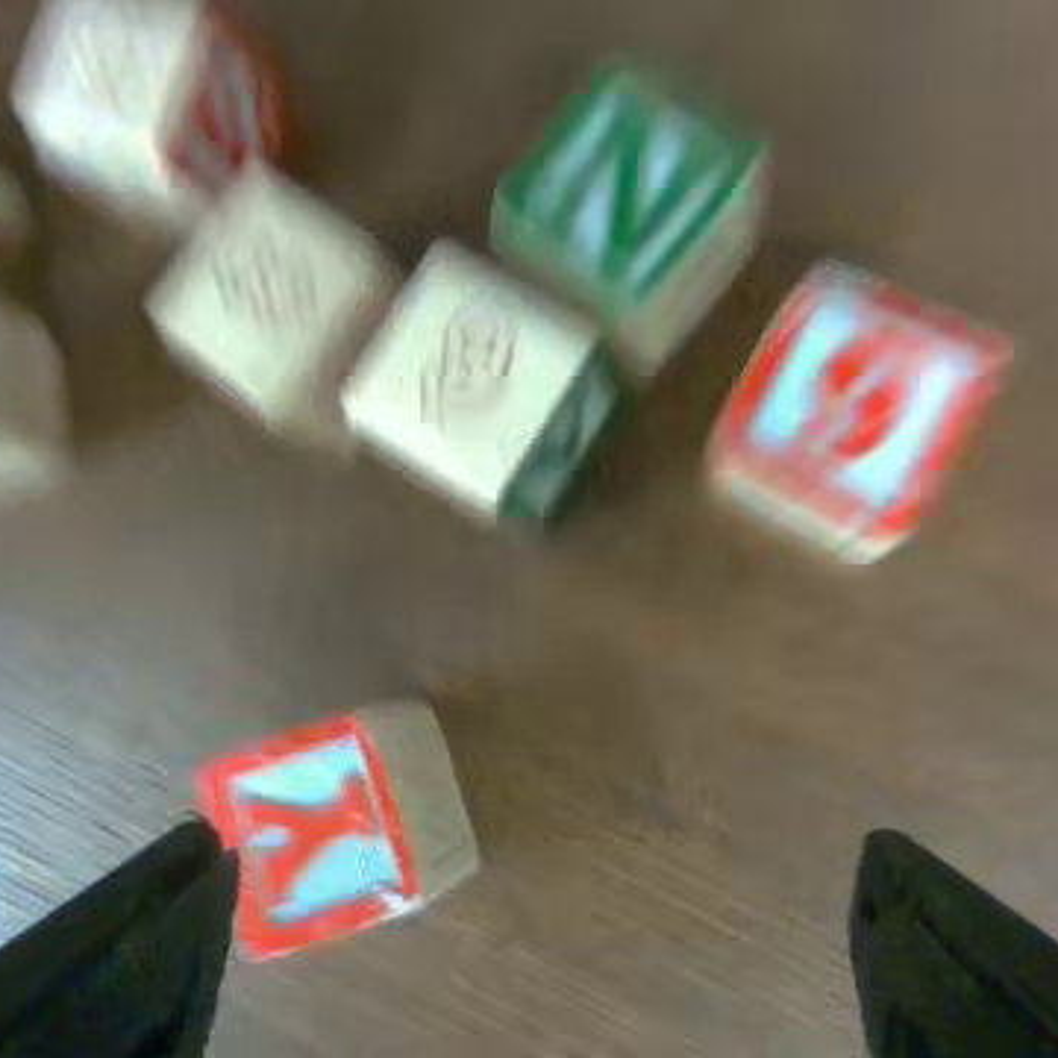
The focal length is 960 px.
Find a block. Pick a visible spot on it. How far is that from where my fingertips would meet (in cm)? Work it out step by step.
Where the fingertips would meet: pixel (533, 875), depth ≈ 9.5 cm
Block: pixel (874, 371), depth ≈ 14.1 cm
Ahead = object depth - fingertip depth = 14.1 - 9.5 = 4.6 cm
Right of the fingertips ≈ 5.0 cm
Down from the fingertips ≈ -5.8 cm
Distance = √(ahead² + right² + down²) = √(4.6² + 5.0² + (-5.8)²) = 8.9 cm
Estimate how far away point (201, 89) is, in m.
0.177
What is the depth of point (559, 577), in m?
0.179
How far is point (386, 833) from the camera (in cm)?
14.6
